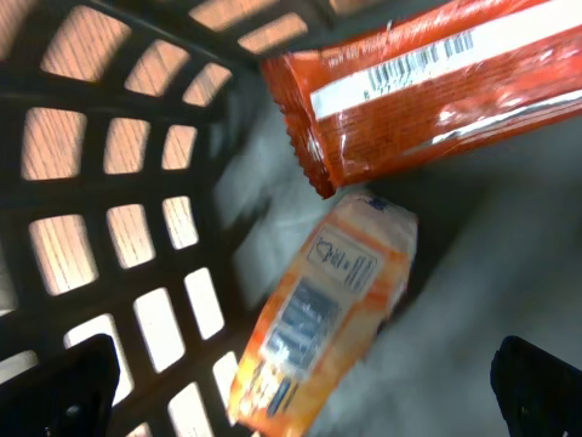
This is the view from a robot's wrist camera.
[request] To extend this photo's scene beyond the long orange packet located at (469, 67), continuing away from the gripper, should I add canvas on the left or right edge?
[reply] Right
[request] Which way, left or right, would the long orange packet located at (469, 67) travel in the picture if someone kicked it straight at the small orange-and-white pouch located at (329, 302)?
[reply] Left
